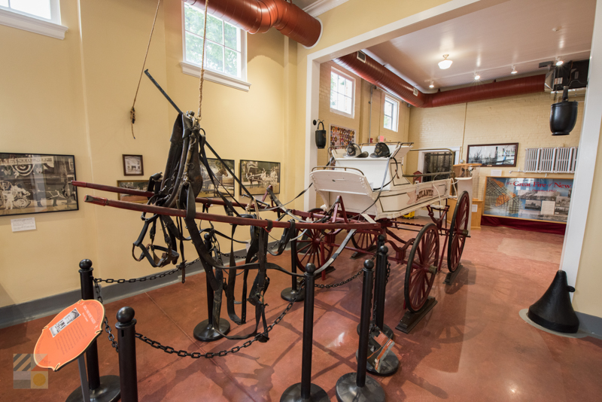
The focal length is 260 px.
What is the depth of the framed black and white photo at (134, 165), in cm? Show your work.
Endpoints: (133, 154), (133, 175)
Real size ≈ 28.0 cm
Apparent size = 175 − 154 = 21 px
Distance = focal length × real size / apparent size = 260 × 28.0 / 21 = 346.7 cm
